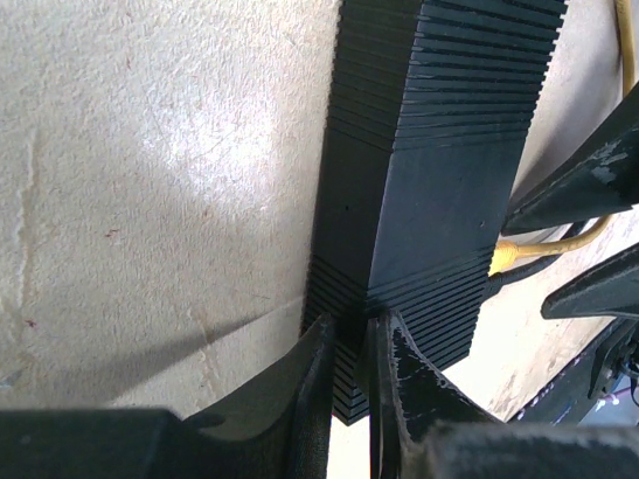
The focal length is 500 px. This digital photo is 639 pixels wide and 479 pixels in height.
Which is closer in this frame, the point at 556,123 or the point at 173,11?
the point at 173,11

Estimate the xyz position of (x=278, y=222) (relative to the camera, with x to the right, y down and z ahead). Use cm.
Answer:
(-1.1, -0.5, 14.3)

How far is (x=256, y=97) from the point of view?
0.122 metres

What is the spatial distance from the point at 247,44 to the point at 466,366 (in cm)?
21.4

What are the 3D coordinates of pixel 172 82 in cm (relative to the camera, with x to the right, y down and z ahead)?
(-3.0, -3.3, 10.9)

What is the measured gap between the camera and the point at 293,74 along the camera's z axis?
0.412ft

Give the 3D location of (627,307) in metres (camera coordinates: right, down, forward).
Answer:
(0.127, 0.028, 0.191)

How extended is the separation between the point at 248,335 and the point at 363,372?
0.036 m

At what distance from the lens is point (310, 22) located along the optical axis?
12.3 centimetres

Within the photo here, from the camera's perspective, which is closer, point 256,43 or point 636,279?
point 256,43

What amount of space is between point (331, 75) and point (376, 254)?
49 mm

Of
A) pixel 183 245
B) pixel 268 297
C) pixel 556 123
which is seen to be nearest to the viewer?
pixel 183 245

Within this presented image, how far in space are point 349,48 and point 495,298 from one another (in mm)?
175

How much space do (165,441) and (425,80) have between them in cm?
10.5

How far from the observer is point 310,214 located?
0.149 metres

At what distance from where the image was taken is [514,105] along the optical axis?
0.146 m

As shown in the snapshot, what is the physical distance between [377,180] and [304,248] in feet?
0.118

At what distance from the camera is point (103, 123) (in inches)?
4.11

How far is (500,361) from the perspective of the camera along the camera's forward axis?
30.0 cm

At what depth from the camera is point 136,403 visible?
138mm

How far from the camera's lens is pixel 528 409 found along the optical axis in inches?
14.94

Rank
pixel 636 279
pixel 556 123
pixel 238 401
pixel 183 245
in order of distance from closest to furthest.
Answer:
pixel 238 401
pixel 183 245
pixel 636 279
pixel 556 123

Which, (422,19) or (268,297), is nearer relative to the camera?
(422,19)
